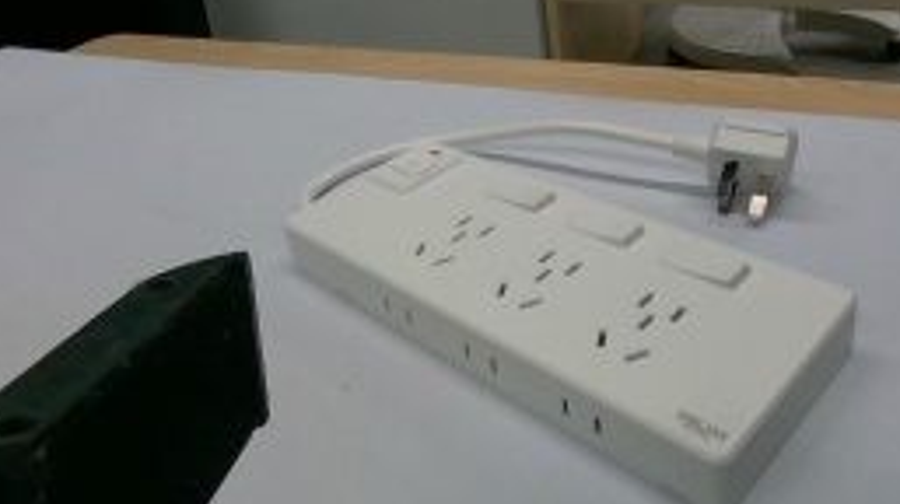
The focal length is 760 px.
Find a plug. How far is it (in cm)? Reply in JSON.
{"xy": [751, 152], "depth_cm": 31.7}
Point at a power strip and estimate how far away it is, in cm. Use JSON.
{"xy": [653, 337], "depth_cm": 23.8}
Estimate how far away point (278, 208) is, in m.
0.38
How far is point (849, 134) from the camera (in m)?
0.38
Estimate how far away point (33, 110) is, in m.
0.53
